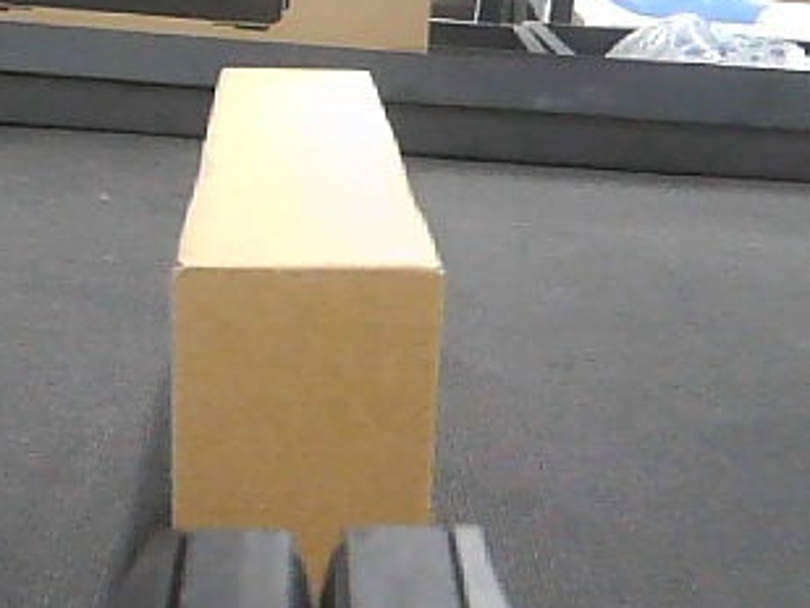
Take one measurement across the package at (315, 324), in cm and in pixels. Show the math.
Actual size ≈ 5.5 cm
Endpoints: (171, 317), (440, 331)
Size in the image = √((440 - 171)² + (331 - 317)²) = 269 px
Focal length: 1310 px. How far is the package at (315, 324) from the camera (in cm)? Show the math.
Depth = focal length · actual size / size in the image = 1310 · 5.5 / 269 = 26.8 cm
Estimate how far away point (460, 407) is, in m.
0.572
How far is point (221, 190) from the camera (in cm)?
31.8
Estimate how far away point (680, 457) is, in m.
0.541
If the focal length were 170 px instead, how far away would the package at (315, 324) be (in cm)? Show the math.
Depth = focal length · actual size / size in the image = 170 · 5.5 / 269 = 3.5 cm
